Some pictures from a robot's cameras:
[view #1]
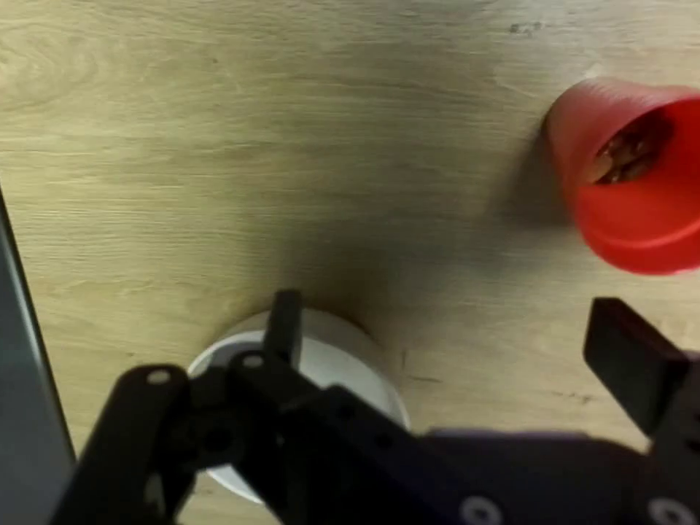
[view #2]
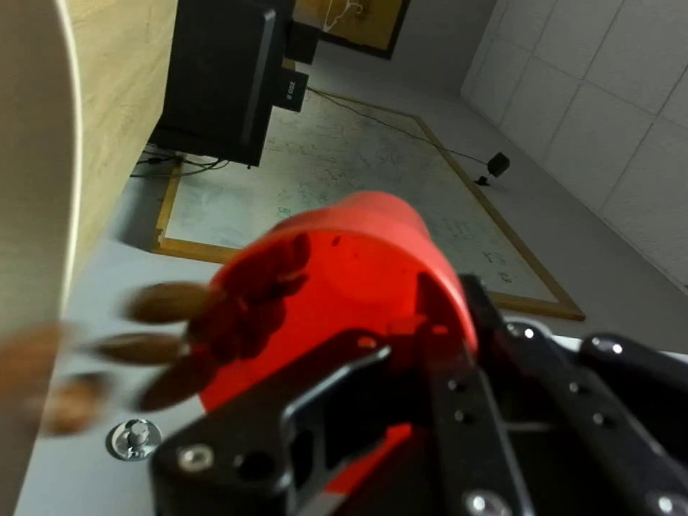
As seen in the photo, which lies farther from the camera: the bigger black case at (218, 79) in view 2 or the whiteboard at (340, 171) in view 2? The whiteboard
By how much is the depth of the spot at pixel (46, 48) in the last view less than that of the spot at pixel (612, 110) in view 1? 11.0 cm
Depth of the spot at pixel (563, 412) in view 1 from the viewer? 38.8 cm
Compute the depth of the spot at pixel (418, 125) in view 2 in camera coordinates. 202.9 cm
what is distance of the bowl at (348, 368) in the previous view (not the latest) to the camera 30.5 cm
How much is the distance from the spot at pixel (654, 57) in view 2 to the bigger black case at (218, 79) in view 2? 127.5 cm
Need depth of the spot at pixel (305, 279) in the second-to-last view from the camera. 36.2 cm
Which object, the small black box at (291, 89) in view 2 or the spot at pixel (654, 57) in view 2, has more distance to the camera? The spot at pixel (654, 57) in view 2
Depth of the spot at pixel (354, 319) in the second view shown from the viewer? 17.3 cm
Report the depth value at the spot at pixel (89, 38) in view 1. 30.7 cm
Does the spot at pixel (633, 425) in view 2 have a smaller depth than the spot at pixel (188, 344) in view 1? Yes
